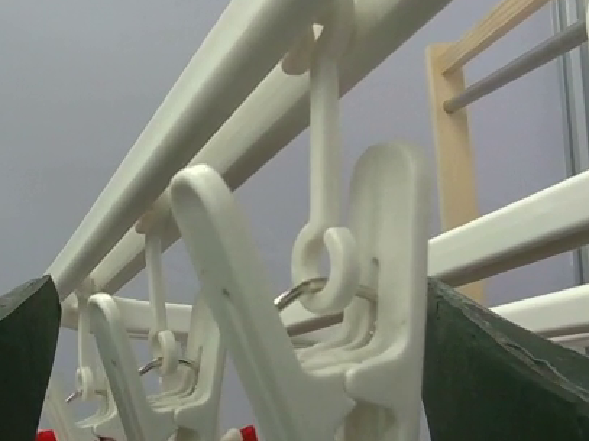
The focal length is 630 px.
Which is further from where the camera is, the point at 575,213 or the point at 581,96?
the point at 581,96

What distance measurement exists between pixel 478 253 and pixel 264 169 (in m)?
0.526

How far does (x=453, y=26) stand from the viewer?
0.725m

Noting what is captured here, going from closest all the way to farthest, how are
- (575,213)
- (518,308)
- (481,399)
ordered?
(481,399)
(575,213)
(518,308)

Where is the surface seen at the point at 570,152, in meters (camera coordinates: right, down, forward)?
(0.289, -0.072, 0.687)

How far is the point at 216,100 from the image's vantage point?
0.302ft

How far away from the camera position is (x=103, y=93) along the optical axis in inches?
26.81

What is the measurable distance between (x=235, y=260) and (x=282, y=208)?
60.3 cm

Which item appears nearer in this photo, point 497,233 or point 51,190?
point 497,233

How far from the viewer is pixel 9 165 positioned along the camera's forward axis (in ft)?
2.204

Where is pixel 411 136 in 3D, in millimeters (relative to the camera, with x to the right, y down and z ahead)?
(127, -93, 706)

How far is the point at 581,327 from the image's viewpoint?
249mm

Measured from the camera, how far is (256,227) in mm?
682

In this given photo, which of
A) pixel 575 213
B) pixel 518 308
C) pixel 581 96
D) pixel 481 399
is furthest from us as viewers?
pixel 581 96

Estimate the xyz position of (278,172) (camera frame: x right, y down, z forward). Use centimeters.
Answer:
(-1.9, -5.2, 68.6)

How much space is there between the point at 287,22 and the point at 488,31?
1.120 ft

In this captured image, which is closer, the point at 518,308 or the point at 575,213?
the point at 575,213

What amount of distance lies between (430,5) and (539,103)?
0.677m

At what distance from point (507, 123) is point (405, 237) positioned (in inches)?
25.90

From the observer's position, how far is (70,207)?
2.212 ft

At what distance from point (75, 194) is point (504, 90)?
482mm

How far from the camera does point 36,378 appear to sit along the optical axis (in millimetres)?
127

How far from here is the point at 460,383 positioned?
115mm
